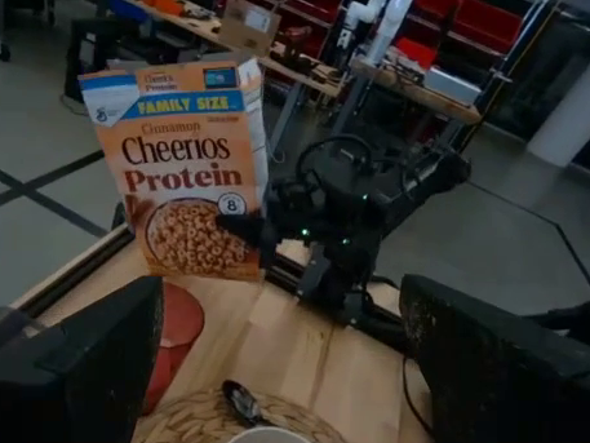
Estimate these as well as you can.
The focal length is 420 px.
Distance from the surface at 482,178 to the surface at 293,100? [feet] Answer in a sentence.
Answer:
I'd say 9.7 feet.
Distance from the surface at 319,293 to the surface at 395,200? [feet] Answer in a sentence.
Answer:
I'd say 0.8 feet.
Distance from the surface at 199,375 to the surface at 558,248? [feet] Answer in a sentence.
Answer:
I'd say 14.8 feet.
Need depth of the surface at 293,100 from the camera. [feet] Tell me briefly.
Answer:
Roughly 10.0 feet.
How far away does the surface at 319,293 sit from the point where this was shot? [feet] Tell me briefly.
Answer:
Estimated at 2.6 feet.
